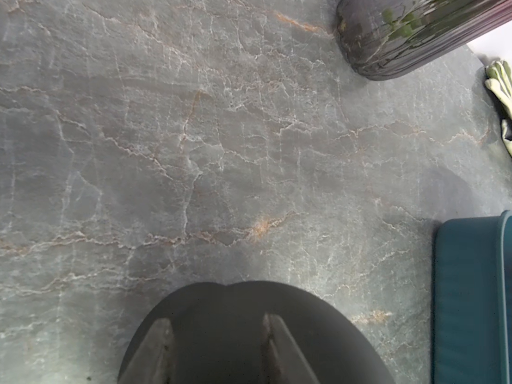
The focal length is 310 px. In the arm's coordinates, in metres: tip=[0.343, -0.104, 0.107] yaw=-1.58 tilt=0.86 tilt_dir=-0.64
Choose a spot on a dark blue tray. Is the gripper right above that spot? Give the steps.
Dark blue tray: pixel (474, 319)
Spot straight below the gripper: (116, 289)
Offset right in the image ≈ 0.342 m
Offset up in the image ≈ -0.055 m
Image right, in the arm's axes = (cos(yaw), sin(yaw)) = (cos(-1.58), sin(-1.58)) = (-0.009, -1.000)
Image up, in the arm's axes = (-sin(yaw), cos(yaw)) = (1.000, -0.009)
Move = offset right · image right + offset up · image up = 0.342 · (-0.009, -1.000) + (-0.055) · (1.000, -0.009) = (-0.058, -0.342) m
Goal = tip + move = (0.343, -0.104) + (-0.058, -0.342) = (0.285, -0.446) m
Length of the move = √((-0.058)² + (-0.342)²) = 0.347 m
Lined up (within 0.02 m)? 0.347 ≥ 0.02, so no
